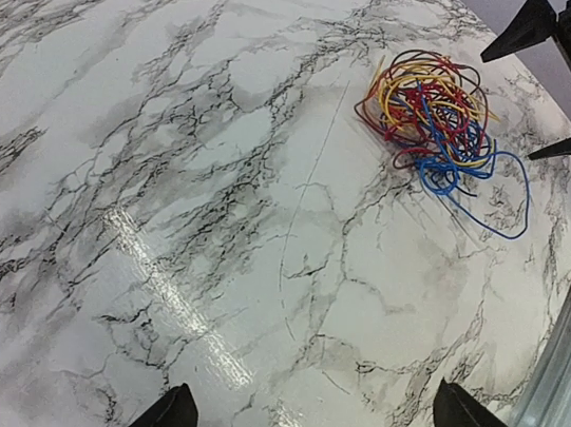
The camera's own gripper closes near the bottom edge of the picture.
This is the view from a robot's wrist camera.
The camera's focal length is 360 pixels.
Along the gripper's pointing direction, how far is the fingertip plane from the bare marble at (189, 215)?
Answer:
Around 12.6 centimetres
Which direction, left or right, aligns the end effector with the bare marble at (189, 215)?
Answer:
Left
